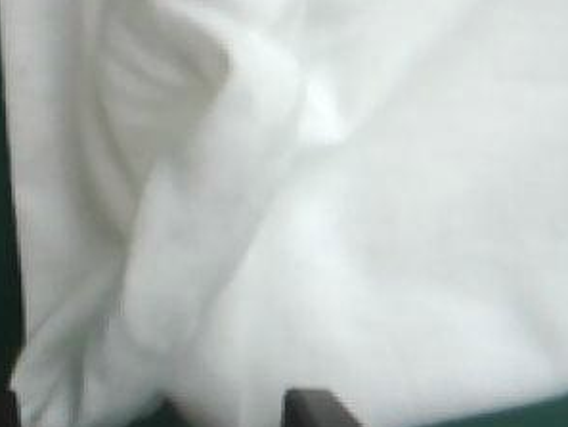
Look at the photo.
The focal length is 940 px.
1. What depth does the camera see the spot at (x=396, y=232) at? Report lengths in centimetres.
14.8 cm or so.
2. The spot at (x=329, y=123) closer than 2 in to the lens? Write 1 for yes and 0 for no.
0
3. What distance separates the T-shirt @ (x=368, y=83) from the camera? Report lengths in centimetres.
The depth is 14.0 cm.
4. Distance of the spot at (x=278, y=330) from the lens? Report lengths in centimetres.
It's about 14.1 cm away.
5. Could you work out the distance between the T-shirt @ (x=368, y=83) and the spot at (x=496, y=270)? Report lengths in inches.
They're about 1.4 in apart.
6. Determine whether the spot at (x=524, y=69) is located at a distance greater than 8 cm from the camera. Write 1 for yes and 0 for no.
1
